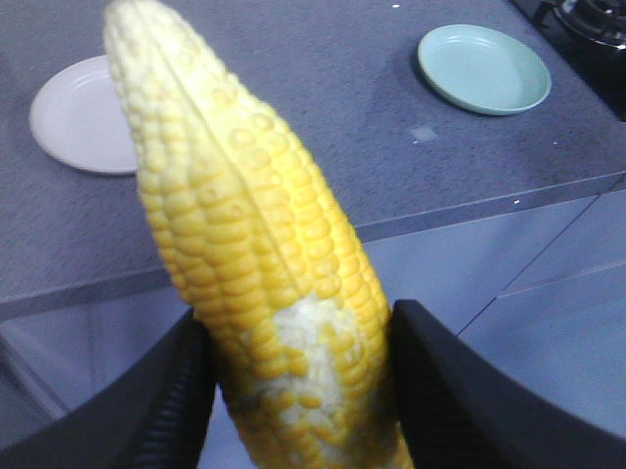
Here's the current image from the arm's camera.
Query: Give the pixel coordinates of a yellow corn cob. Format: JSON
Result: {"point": [245, 254]}
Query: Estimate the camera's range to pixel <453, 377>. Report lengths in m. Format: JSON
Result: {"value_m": 0.083}
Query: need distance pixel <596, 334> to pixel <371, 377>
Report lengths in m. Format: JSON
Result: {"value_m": 1.776}
